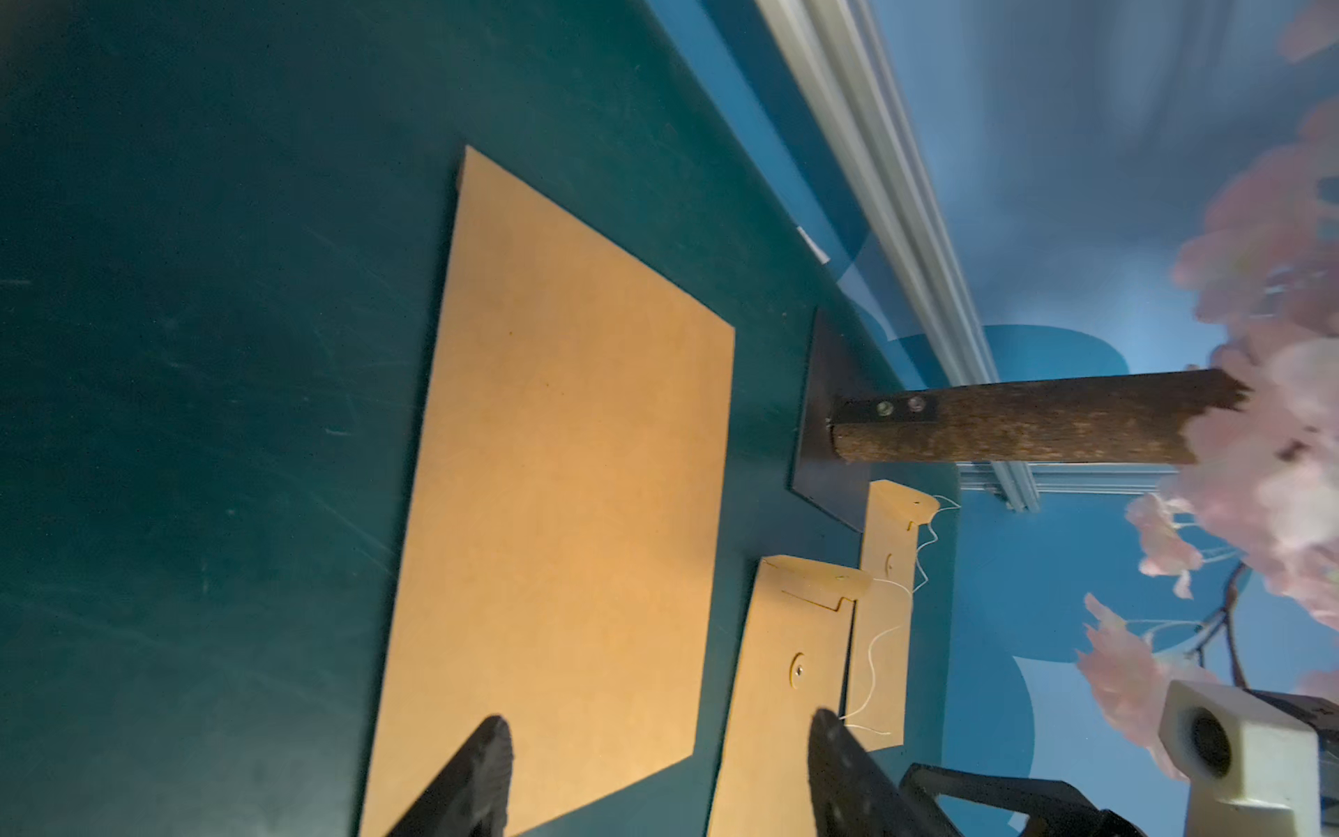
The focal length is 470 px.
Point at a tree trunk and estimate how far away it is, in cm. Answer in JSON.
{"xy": [1076, 420], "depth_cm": 27.4}
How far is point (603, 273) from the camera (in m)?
0.213
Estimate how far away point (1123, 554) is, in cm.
63.9
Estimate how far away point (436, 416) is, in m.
0.159
